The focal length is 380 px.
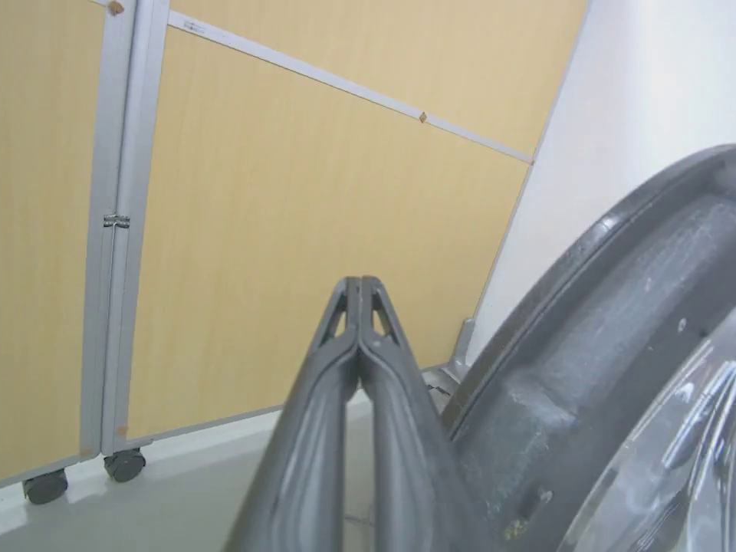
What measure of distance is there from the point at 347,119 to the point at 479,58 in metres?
0.354

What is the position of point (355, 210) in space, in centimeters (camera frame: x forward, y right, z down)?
(77.0, -2.8, -13.4)

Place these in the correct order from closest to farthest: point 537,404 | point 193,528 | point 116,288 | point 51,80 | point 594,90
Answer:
1. point 537,404
2. point 51,80
3. point 116,288
4. point 193,528
5. point 594,90

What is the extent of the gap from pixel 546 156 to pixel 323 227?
0.687 meters

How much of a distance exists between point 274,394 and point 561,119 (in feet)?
3.292

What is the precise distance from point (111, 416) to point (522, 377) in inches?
27.44

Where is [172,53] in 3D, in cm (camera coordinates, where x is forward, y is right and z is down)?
(46.0, -25.0, -28.4)

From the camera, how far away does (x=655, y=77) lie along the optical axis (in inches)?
32.05

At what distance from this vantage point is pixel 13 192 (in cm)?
41.7

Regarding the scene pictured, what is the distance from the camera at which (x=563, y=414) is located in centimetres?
15.7

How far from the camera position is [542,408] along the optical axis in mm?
158

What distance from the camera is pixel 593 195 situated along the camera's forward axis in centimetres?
94.5

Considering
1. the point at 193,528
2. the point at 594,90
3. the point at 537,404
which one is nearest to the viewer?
the point at 537,404

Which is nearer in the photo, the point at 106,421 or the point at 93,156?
the point at 93,156

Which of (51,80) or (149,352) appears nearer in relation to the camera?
(51,80)

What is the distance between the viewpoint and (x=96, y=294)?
520 millimetres

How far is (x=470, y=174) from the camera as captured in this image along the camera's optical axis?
92.6 centimetres

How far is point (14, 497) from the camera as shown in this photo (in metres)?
0.593

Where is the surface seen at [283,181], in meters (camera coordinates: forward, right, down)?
(0.635, -0.146, -0.161)

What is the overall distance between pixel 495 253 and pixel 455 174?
35.7 cm

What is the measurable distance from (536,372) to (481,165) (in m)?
0.862

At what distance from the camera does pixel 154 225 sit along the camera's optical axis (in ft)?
1.742

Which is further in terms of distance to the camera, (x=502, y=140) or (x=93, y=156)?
(x=502, y=140)
